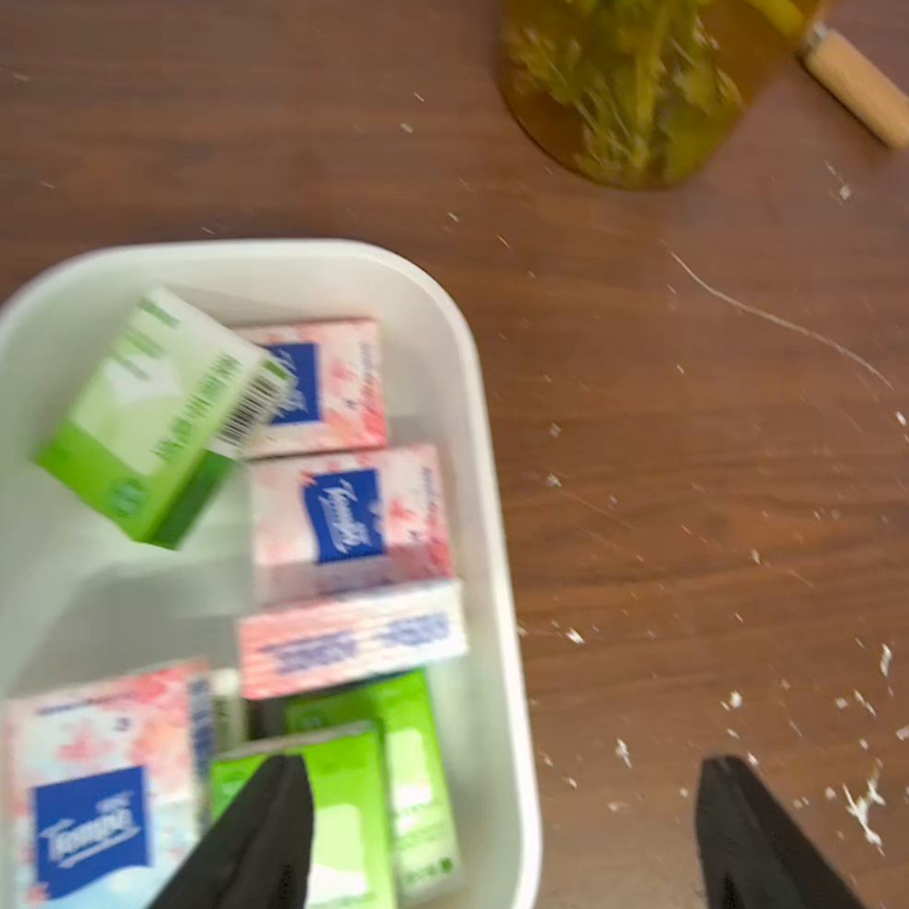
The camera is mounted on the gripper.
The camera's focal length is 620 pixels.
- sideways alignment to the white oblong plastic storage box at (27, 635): left: 6.3in
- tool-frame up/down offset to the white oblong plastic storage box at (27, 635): down: 2.5in
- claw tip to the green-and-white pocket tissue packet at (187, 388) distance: 6.9in
